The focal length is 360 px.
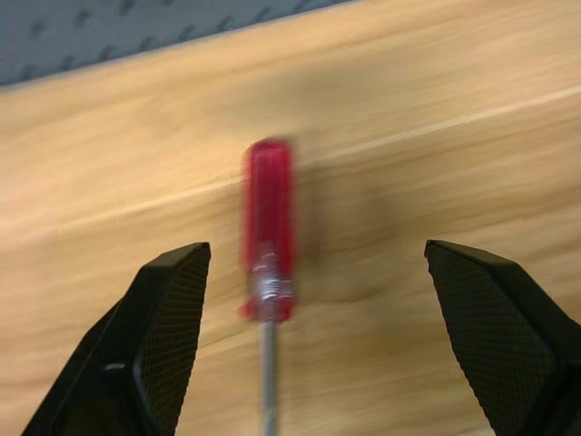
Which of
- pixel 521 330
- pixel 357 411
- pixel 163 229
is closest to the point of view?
pixel 521 330

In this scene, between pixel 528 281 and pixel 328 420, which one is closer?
pixel 528 281

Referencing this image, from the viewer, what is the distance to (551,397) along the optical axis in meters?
0.059

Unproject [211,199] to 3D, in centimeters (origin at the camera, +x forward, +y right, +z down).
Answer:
(18.1, -4.0, -1.0)

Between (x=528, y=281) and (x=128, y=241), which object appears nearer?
(x=528, y=281)

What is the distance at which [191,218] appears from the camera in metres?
0.179

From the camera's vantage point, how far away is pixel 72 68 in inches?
8.97

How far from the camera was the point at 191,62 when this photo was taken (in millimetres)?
218

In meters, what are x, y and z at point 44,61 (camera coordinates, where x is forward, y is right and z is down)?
(0.221, -0.153, -0.099)

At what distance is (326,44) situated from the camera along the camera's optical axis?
210 mm

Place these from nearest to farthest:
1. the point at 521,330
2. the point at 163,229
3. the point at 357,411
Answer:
the point at 521,330 < the point at 357,411 < the point at 163,229

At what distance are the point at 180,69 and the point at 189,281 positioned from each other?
0.176m

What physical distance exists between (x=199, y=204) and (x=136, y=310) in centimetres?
11.9

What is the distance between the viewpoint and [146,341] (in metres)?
0.060

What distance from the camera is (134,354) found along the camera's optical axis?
0.192 feet

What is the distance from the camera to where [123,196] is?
0.621ft

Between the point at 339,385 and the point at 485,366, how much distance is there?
0.222 feet

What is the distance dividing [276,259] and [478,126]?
4.83 inches

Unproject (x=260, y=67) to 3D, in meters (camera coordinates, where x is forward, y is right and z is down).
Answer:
(0.210, -0.018, -0.089)

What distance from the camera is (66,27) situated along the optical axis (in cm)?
20.5

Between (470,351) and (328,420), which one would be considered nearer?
(470,351)

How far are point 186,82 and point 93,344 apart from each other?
7.31 inches

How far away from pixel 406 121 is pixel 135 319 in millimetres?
165
